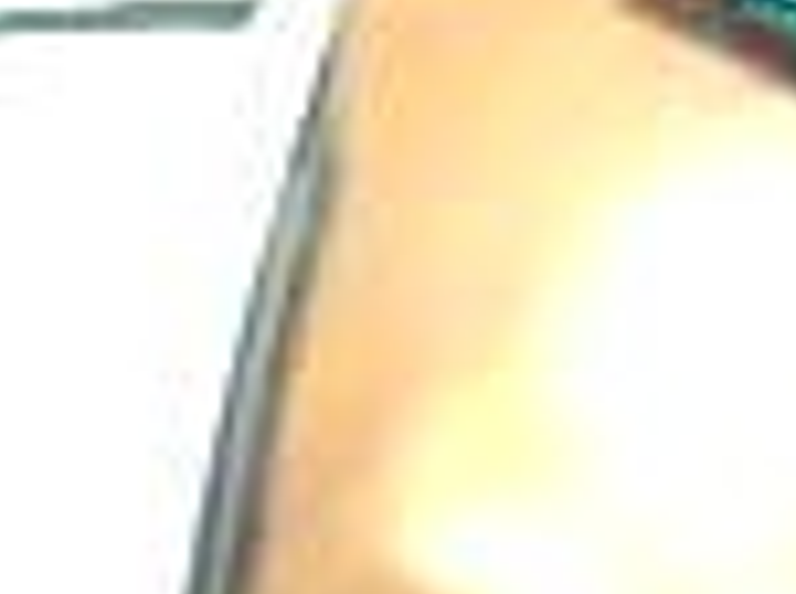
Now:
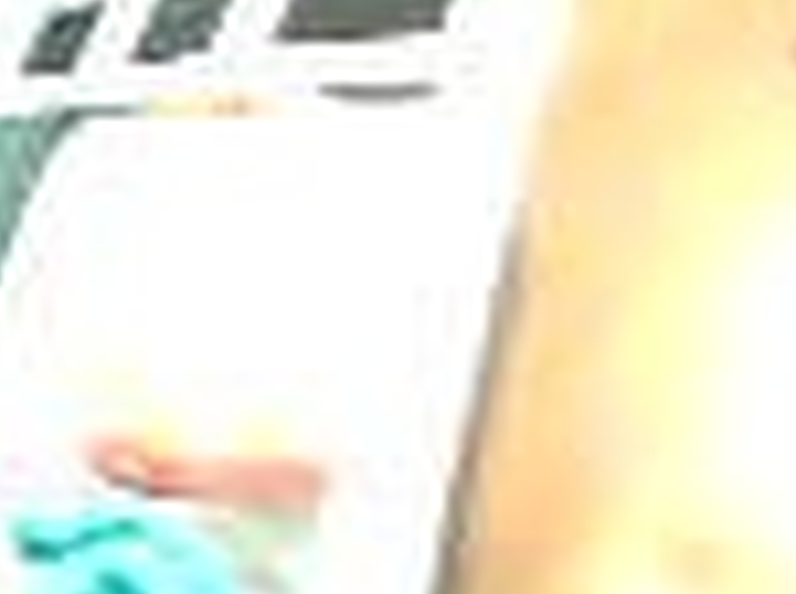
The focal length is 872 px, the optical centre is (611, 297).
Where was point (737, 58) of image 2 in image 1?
[562, 1]
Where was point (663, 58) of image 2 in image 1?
out of view
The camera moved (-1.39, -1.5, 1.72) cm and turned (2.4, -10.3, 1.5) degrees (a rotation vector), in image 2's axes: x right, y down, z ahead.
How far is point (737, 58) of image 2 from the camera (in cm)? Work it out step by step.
Match in image 1: (562, 1)
Lens distortion: too large to triangulate
Depth by eye ≈ 35.6 cm
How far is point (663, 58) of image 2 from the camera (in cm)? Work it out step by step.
Match in image 1: out of view, so can't triangulate
Depth by eye ≈ 36.2 cm
